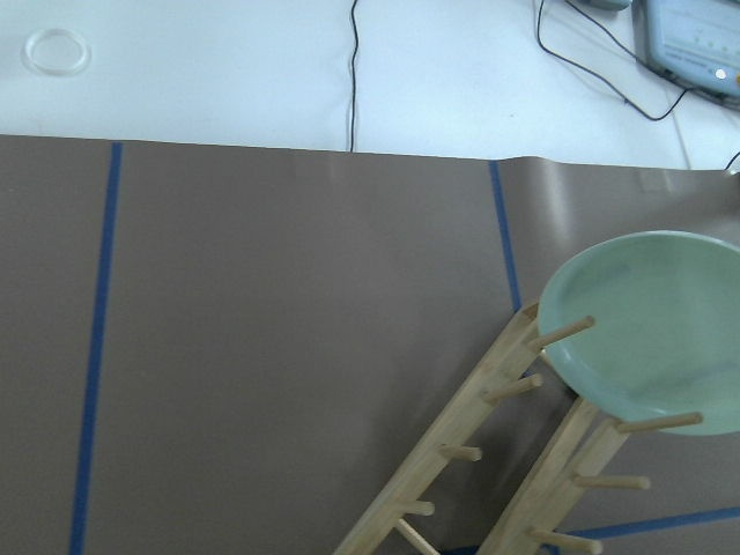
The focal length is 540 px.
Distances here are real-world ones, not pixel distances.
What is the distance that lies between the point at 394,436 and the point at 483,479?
93mm

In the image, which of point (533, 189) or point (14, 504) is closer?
point (14, 504)

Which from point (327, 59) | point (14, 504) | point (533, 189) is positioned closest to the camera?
point (14, 504)

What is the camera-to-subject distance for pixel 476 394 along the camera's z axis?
0.461 metres

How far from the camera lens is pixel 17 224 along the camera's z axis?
18.65 inches

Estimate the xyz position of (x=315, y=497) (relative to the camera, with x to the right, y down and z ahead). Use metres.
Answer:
(-0.047, 0.185, 0.459)

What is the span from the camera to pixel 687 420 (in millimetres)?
403

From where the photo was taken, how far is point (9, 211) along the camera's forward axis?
47.6cm

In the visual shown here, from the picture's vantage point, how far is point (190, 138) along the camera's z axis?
649mm

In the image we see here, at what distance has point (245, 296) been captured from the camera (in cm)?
50.2

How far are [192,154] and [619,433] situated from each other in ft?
1.552

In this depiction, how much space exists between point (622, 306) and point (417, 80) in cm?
47.3

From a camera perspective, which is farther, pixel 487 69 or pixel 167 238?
pixel 487 69

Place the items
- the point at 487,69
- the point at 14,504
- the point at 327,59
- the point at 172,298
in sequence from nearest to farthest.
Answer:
the point at 14,504 < the point at 172,298 < the point at 327,59 < the point at 487,69

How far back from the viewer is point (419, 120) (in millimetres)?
746

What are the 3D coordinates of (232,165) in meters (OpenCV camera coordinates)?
(-0.139, -0.116, 0.543)

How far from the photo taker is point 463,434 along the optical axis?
1.506 feet

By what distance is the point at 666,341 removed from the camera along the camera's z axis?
43.8 centimetres

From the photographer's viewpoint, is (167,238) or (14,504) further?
(167,238)

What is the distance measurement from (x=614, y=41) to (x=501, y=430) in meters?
0.724

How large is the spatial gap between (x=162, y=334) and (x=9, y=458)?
145 millimetres

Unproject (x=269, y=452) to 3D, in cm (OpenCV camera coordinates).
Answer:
(-8.6, 14.8, 46.2)

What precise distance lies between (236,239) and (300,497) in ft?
0.794
